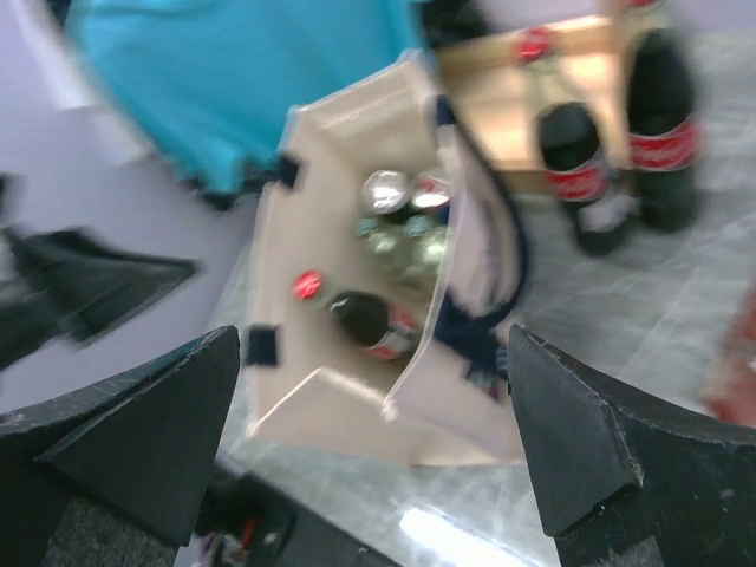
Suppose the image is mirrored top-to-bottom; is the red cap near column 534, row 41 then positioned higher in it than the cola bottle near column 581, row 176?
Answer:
no
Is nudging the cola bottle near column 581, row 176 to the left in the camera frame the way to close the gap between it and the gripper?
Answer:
yes
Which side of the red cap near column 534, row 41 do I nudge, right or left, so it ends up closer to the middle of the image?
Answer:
right
